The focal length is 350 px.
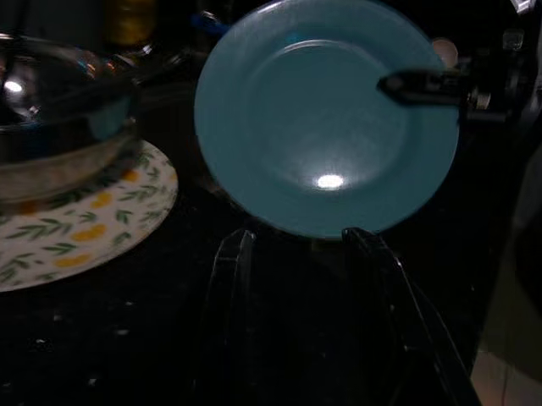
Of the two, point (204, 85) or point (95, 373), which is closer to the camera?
point (95, 373)

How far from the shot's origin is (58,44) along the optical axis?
0.918 ft

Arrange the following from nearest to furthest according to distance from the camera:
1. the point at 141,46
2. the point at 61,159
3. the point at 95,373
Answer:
1. the point at 95,373
2. the point at 61,159
3. the point at 141,46

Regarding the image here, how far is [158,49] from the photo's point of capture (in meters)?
0.539

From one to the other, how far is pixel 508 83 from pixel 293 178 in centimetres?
16.1

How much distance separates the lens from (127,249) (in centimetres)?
21.1

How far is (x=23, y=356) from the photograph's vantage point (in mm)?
156

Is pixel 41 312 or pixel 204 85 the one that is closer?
pixel 41 312

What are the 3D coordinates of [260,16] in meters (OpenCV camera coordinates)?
(-0.008, -0.136, 0.245)

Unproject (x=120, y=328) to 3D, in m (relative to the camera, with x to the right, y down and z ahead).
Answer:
(-0.079, 0.065, 0.175)

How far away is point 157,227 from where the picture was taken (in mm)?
242

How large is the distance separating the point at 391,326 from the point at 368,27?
247mm

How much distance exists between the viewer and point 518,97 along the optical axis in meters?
0.228

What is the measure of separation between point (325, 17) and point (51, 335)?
264 millimetres

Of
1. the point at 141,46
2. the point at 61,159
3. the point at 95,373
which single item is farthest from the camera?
the point at 141,46

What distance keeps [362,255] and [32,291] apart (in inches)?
7.18

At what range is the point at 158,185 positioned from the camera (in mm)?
266

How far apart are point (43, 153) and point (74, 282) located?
79 mm

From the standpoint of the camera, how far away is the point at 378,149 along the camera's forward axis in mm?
241

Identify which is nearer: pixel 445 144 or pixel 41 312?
pixel 41 312

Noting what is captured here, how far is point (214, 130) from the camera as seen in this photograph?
234mm

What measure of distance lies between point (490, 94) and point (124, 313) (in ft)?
0.904

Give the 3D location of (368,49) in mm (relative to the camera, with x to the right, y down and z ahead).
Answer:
(73, -115, 251)
